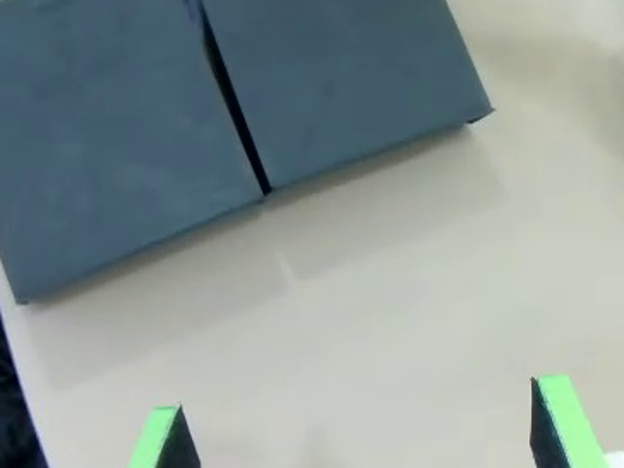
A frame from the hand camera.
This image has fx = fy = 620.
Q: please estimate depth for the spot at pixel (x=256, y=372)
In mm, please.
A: 504 mm
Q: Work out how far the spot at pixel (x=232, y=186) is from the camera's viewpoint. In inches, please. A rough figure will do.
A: 19 in
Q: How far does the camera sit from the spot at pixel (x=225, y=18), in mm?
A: 502 mm
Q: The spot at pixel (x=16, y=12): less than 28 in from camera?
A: yes
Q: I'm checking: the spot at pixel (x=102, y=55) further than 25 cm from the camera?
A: yes
